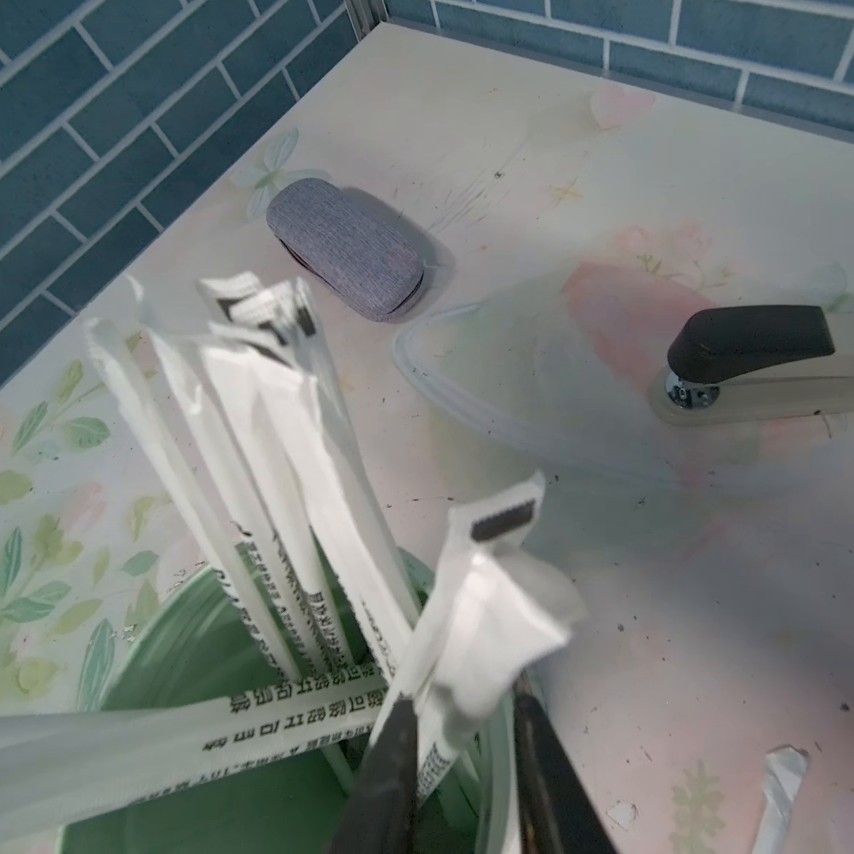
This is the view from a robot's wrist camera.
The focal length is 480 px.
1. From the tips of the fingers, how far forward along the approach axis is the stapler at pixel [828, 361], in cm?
15.8
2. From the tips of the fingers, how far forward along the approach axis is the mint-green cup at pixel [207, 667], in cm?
4.0
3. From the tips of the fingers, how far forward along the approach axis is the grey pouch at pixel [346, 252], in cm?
31.0
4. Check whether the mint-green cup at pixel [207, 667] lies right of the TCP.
no
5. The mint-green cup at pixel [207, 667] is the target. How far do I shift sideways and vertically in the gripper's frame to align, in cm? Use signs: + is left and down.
[7.6, 3.5]
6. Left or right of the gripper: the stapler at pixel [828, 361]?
right
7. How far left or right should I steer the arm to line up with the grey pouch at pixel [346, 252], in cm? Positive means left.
8.1
